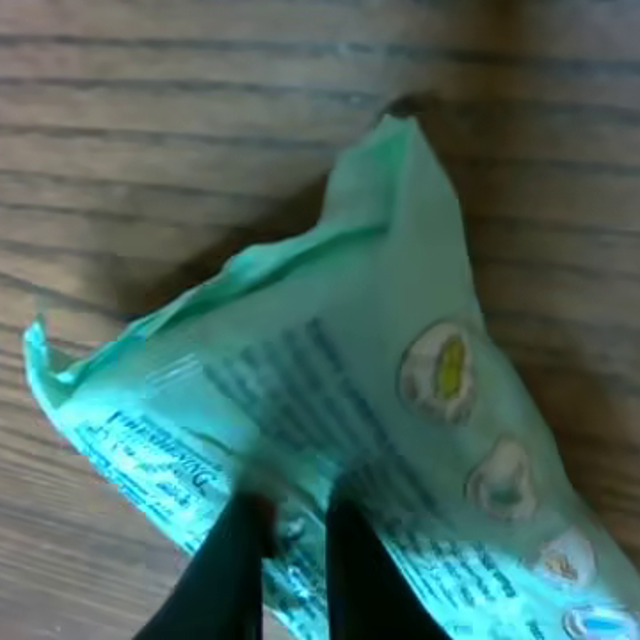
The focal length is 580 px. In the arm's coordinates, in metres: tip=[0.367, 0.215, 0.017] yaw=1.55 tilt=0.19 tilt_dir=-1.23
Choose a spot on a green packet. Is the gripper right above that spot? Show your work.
Green packet: pixel (319, 376)
Spot straight below the gripper: (333, 435)
Offset right in the picture ≈ 0.000 m
Offset up in the picture ≈ 0.030 m
Picture right, in the arm's axes = (cos(yaw), sin(yaw)) = (cos(1.55), sin(1.55)) = (0.021, 1.000)
Picture up, in the arm's axes = (-sin(yaw), cos(yaw)) = (-1.000, 0.021)
Move = offset right * picture right + offset up * picture up = 0.000 * (0.021, 1.000) + 0.030 * (-1.000, 0.021) = (-0.030, 0.001) m
Goal = tip + move = (0.367, 0.215) + (-0.030, 0.001) = (0.337, 0.216) m
Length of the move = sqrt((-0.030)^2 + 0.001^2) = 0.030 m
Lined up (within 0.02 m)? 0.030 >= 0.02, so no
